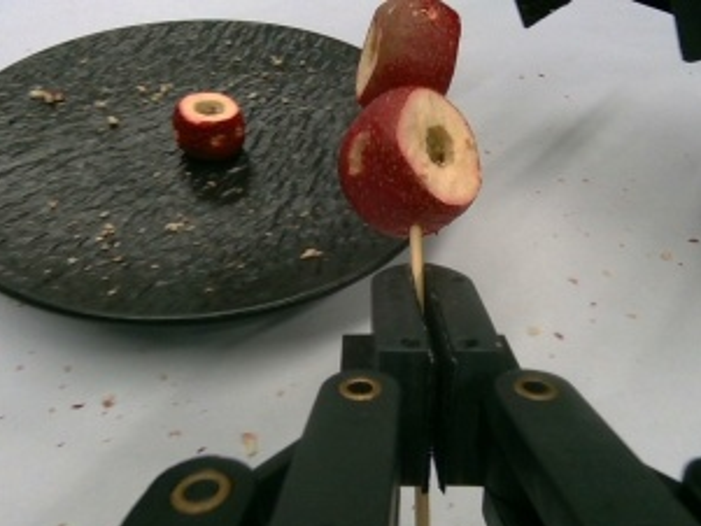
[request] Which is further off, the black plate at (110,229) or the red hollowed fruit slice at (408,157)? Tell me briefly.
[reply] Looks like the black plate.
[request] Would a 0.05m slot accommodate the red hollowed fruit slice at (408,157) widthwise?
[reply] yes
[request] Could you work out the distance between the red hollowed fruit slice at (408,157) and the black plate at (110,229)? Round it. Answer in a sentence.
[reply] I get 0.14m.
